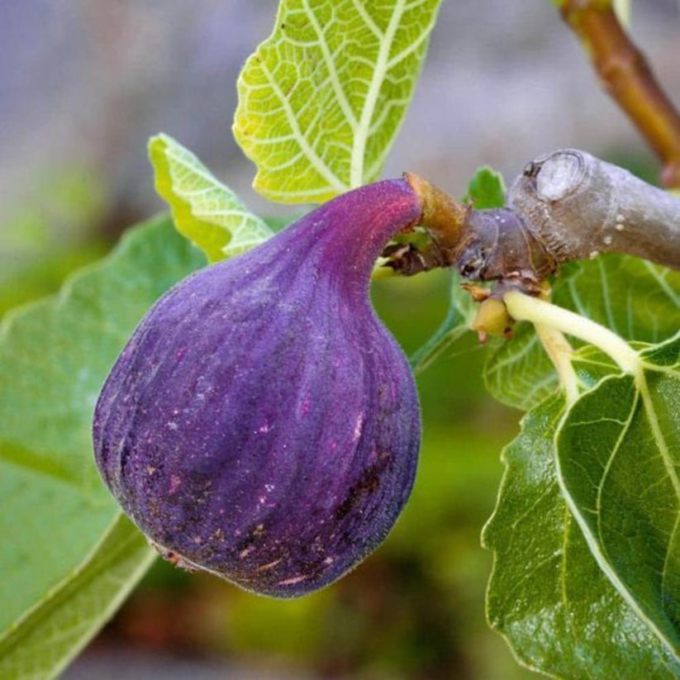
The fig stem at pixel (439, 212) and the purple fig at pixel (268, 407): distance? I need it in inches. That's roughly 1.8 inches.
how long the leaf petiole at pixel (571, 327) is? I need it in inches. I'd put the leaf petiole at pixel (571, 327) at 0.8 inches.
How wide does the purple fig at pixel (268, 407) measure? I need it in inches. Probably around 1.6 inches.
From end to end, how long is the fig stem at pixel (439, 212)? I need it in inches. I'd say 0.5 inches.
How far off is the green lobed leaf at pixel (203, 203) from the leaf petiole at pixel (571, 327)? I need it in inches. roughly 2.6 inches
